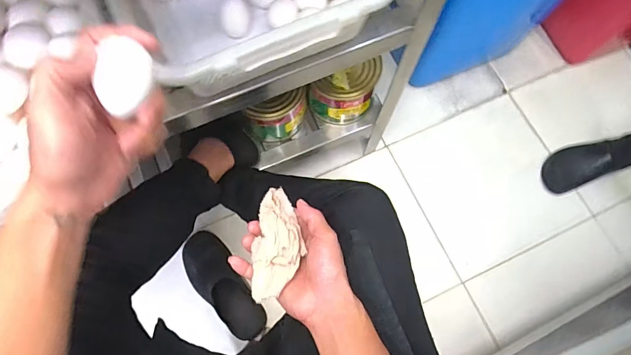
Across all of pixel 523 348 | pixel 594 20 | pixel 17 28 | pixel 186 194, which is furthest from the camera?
pixel 594 20

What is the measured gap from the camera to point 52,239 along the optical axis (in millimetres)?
262

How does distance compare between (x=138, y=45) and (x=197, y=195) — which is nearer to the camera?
(x=138, y=45)

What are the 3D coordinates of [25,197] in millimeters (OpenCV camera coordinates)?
(-195, 14, 252)

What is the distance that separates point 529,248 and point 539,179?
0.193 meters

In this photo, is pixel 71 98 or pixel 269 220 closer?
pixel 71 98

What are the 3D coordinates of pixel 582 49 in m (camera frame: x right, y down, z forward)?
(0.764, -0.366, 1.075)

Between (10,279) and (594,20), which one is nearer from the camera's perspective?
(10,279)

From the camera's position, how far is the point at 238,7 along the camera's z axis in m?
0.492

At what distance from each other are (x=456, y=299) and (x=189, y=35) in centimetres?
83.1

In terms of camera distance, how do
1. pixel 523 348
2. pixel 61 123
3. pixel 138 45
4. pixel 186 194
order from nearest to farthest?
1. pixel 61 123
2. pixel 138 45
3. pixel 186 194
4. pixel 523 348

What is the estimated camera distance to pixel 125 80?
263 mm

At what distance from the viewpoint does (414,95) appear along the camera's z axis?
1080 mm

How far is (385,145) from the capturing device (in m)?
1.046

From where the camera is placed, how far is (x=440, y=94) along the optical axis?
43.31 inches

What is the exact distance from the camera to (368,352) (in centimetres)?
34.7

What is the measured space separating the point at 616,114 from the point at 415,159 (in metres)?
0.648

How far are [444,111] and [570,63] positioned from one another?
1.357 feet

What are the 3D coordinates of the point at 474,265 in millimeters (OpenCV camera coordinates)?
(408, 225, 963)

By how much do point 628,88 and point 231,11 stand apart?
3.992 ft

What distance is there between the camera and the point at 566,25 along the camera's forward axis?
1037 mm

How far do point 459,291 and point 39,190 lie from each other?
923 mm

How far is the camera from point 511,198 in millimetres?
1009
